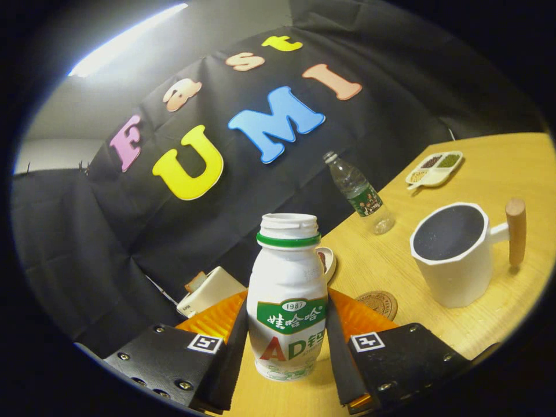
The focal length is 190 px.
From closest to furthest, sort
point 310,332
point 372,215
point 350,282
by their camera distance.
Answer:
point 310,332, point 350,282, point 372,215

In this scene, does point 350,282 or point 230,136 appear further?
point 230,136

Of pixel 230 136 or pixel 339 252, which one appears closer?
pixel 339 252

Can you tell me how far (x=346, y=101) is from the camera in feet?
2.241

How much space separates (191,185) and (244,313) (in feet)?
2.547

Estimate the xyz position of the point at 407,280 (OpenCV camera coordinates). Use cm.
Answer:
(18.0, 11.4, 20.3)

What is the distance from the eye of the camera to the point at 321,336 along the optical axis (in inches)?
4.02

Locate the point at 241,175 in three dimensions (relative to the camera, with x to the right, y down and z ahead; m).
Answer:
(-0.150, -0.153, 0.754)

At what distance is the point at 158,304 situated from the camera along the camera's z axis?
2.285 ft

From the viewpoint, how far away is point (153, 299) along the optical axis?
27.30 inches

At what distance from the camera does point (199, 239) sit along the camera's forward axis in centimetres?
77.4

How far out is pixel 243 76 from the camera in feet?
2.332

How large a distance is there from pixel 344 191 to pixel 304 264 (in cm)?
29.8

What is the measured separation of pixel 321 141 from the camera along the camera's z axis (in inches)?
28.36

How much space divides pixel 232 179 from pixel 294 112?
423 mm

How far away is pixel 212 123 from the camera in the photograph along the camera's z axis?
2.445ft

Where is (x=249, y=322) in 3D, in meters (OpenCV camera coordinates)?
(-0.020, 0.084, 0.102)

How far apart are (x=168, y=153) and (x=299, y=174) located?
62.2cm

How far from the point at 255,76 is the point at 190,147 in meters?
0.506

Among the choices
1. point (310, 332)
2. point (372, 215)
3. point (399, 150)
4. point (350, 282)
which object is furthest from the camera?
point (399, 150)

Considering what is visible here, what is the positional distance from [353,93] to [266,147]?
20.09 inches

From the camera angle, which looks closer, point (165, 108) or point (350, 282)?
point (350, 282)

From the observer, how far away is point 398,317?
153 mm
